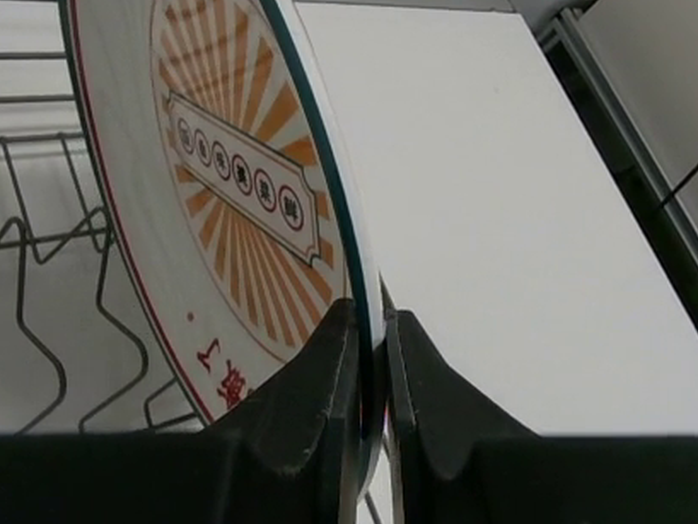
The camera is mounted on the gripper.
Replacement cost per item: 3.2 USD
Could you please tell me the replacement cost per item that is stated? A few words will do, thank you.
3.2 USD per item
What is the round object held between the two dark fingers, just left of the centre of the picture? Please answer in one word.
Plate
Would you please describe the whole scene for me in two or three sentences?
A dark two-fingered gripper is holding the rim of a round, pale plate decorated with an orange sunburst, a banner of circled characters and red writing. Dark bent-wire racking stands to the left, and a plain white surface fills much of the right side. A metallic rail runs along the upper right edge over a darker gap.
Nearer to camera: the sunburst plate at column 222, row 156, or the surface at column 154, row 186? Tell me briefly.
The sunburst plate at column 222, row 156 is in front.
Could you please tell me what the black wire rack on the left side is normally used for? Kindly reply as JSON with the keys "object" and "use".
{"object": "wire rack", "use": "holding dishes upright for drying or storage"}
